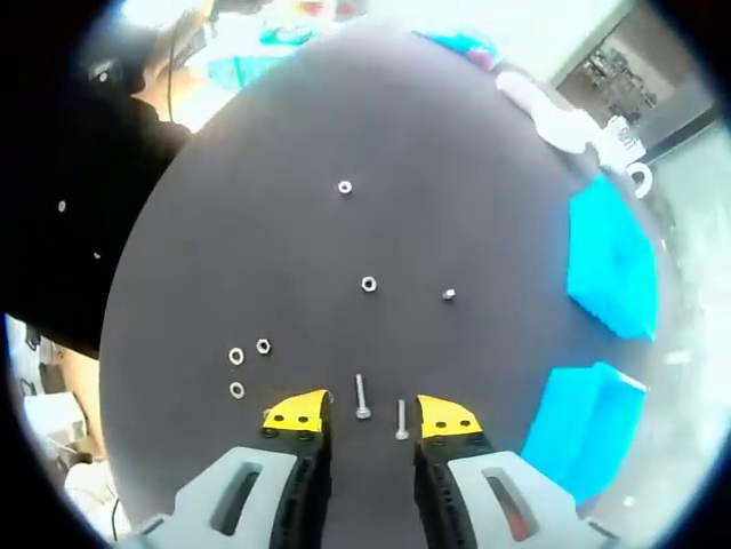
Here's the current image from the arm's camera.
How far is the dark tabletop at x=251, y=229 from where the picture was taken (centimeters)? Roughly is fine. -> 13
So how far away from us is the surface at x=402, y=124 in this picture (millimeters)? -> 165
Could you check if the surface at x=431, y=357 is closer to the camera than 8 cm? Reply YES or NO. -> NO
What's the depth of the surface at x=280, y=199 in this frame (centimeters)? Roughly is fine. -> 14
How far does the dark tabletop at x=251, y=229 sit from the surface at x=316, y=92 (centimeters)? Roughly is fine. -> 14
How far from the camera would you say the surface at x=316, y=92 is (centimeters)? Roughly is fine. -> 16
